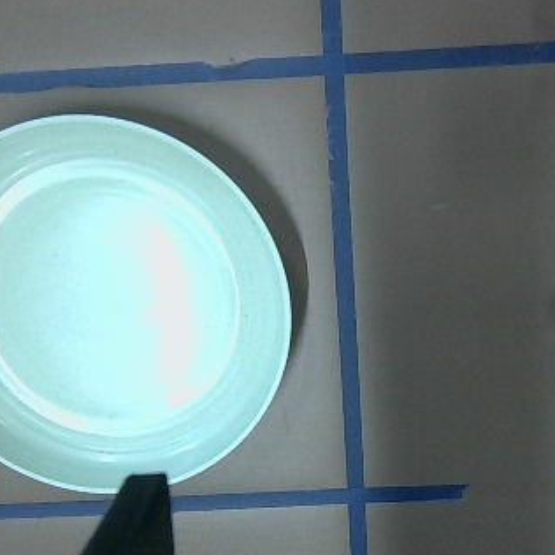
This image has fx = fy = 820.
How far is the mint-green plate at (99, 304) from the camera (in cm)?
43.6
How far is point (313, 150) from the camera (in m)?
0.415
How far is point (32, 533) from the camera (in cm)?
47.7
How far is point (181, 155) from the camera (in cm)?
39.9
